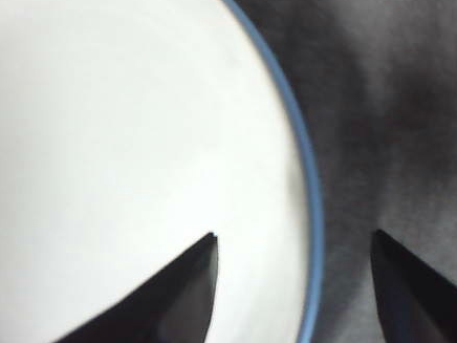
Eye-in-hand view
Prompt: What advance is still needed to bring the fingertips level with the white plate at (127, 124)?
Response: 0.064 m.

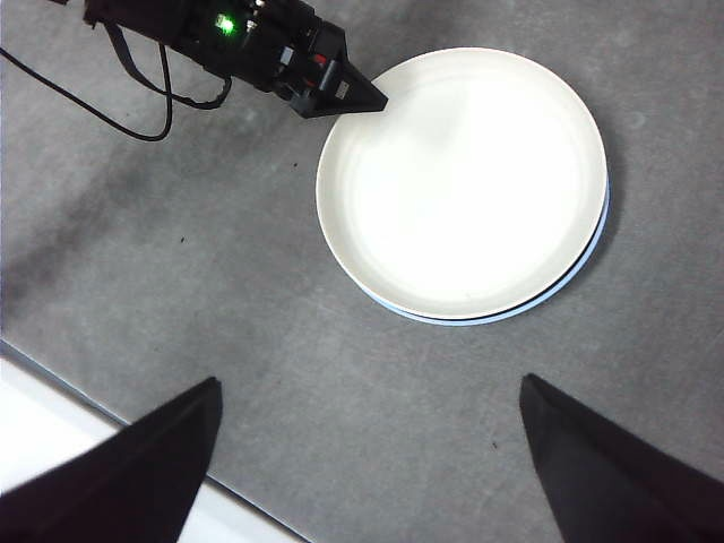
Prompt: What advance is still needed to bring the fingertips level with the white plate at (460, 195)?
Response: 0.283 m.

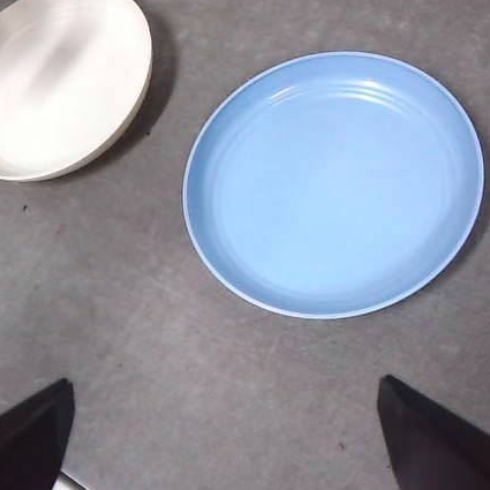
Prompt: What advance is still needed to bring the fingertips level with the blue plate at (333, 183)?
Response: 0.264 m.

